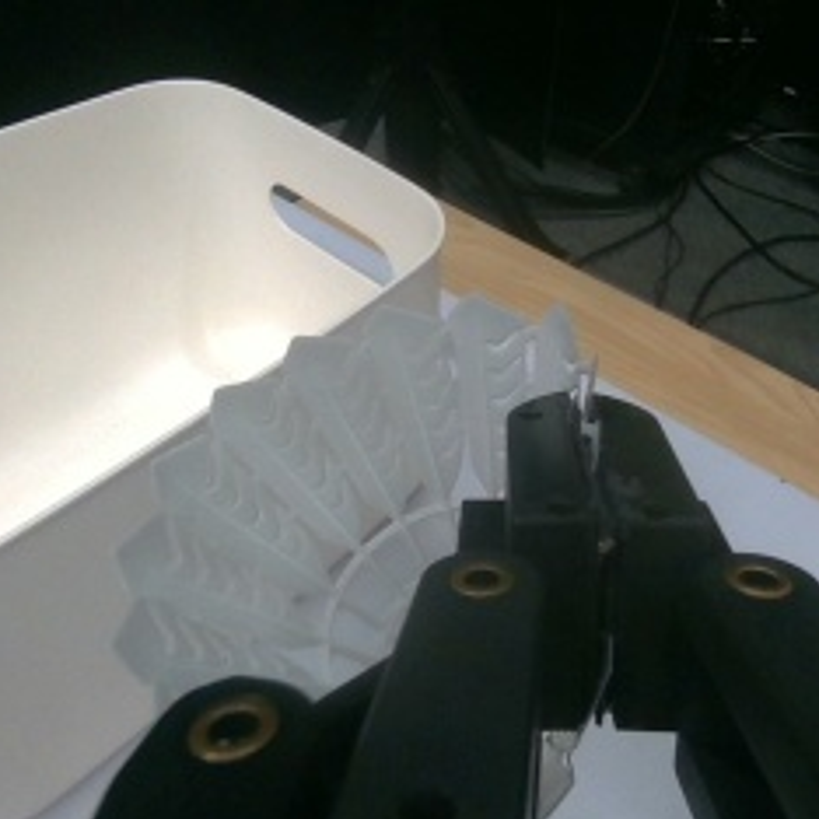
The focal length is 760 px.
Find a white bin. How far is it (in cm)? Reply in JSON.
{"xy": [22, 292], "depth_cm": 34.2}
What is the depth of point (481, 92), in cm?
151.4
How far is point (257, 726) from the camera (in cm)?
5.9
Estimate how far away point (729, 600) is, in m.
0.069
